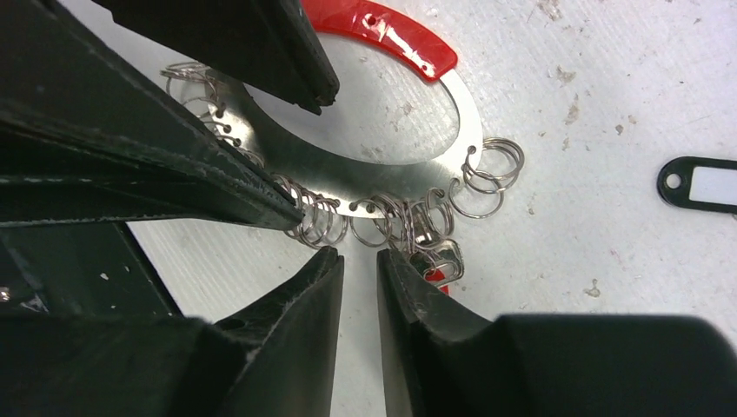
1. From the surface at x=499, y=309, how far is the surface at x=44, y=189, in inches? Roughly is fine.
7 in
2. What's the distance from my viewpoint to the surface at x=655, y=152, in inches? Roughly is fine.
6 in
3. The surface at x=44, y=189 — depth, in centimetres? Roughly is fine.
8 cm
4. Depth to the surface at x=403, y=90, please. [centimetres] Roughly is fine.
17 cm
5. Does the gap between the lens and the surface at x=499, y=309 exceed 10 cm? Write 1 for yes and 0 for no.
1
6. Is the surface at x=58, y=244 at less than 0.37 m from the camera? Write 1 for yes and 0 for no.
1
